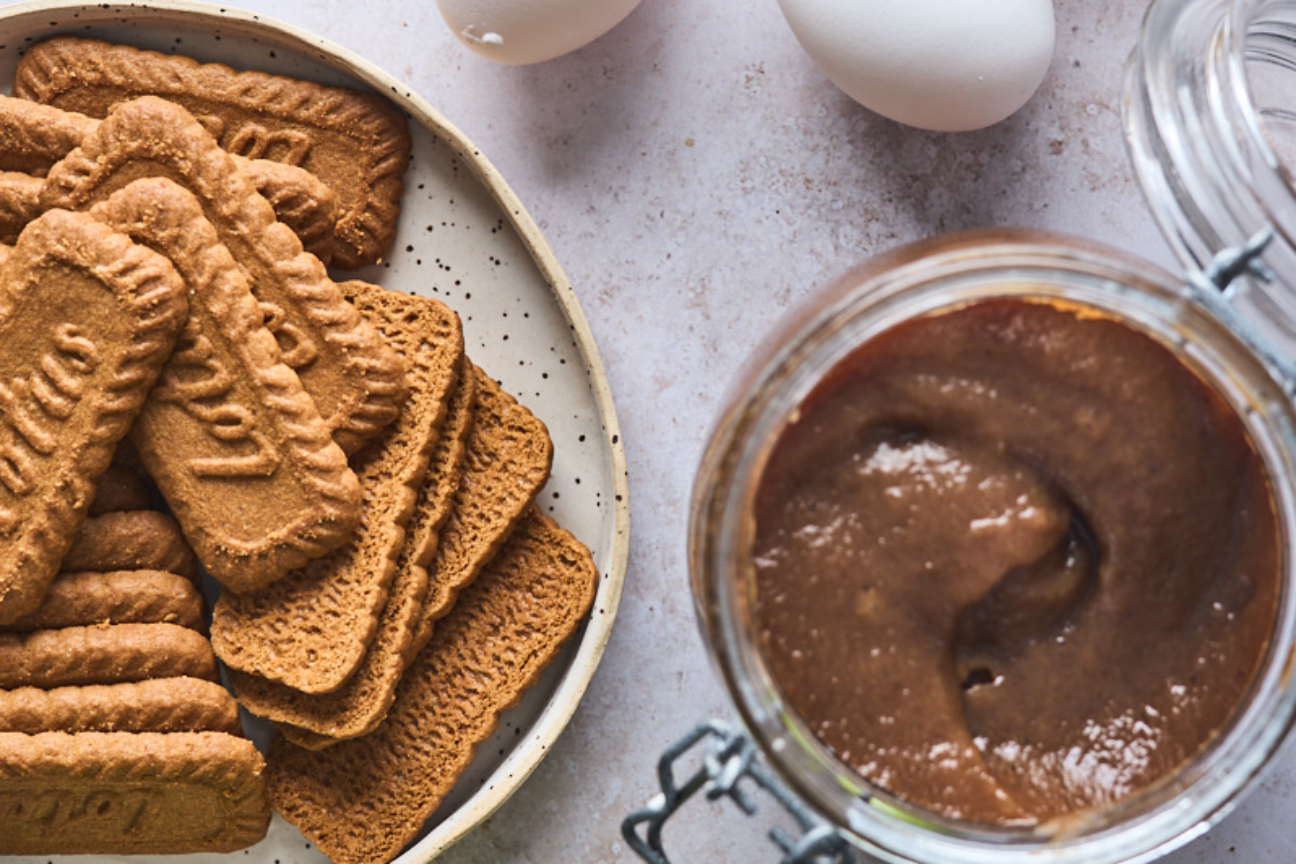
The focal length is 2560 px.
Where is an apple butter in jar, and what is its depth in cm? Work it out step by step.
Pixel: (1015, 562)
Edge pixels: (759, 528), (1278, 596)
Span in pixels = √((1278 - 759)² + (596 - 528)²) = 523 px
True span ≈ 8.3 cm
Distance = focal length · true span / span in pixels = 2560 · 8.3 / 523 = 40.6 cm
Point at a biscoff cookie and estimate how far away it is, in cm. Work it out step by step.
Pixel: (233, 413)
Edge pixels: (155, 179), (286, 574)
Span in pixels = √((286 - 155)² + (574 - 179)²) = 416 px
True span ≈ 7.3 cm
Distance = focal length · true span / span in pixels = 2560 · 7.3 / 416 = 44.9 cm
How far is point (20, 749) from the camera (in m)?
0.438
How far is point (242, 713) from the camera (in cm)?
46.4
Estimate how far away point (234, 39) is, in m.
0.460
